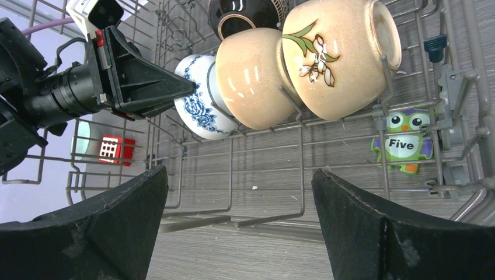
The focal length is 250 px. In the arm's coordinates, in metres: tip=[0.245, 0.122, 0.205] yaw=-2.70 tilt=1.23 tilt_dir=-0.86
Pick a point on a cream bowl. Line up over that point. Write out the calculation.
Cream bowl: at (251, 76)
Spot straight below the gripper: (340, 193)
Gap right in the image ≈ -0.033 m
Gap up in the image ≈ 0.104 m
Image right, in the arm's axes = (cos(yaw), sin(yaw)) = (cos(-2.70), sin(-2.70)) = (-0.904, -0.427)
Image up, in the arm's axes = (-sin(yaw), cos(yaw)) = (0.427, -0.904)
Move = gap right * image right + gap up * image up = -0.033 * (-0.904, -0.427) + 0.104 * (0.427, -0.904) = (0.074, -0.080) m
Target = tip + move = (0.245, 0.122) + (0.074, -0.080) = (0.319, 0.042) m
Length of the move = sqrt(0.074^2 + (-0.080)^2) = 0.109 m
Lined up before moving (within 0.02 m)? 0.109 >= 0.02, so no
